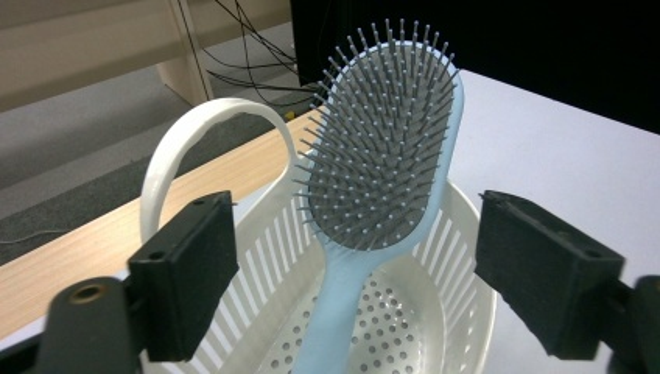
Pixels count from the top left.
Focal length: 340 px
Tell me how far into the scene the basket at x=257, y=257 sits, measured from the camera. 7.5 in
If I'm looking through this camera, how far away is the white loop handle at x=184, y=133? 4.7 in
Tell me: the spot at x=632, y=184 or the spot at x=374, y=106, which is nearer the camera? The spot at x=374, y=106
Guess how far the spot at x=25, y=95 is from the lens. 45.4 in
